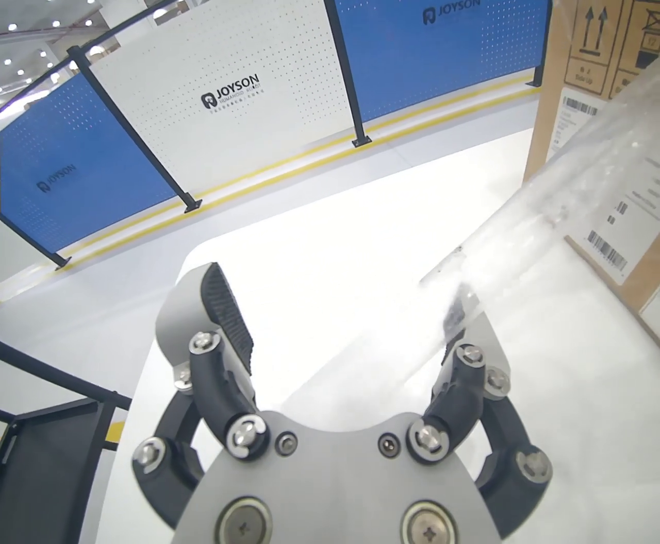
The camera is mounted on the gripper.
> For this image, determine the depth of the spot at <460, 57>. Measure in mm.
The spot at <460, 57> sits about 1582 mm away.
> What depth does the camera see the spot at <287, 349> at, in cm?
I'd estimate 20.5 cm.
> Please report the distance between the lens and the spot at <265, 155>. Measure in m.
Maybe 1.821 m.
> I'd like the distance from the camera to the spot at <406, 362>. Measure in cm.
The spot at <406, 362> sits about 9.7 cm away.
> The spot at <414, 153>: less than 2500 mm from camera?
Yes.
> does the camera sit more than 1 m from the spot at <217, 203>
Yes.
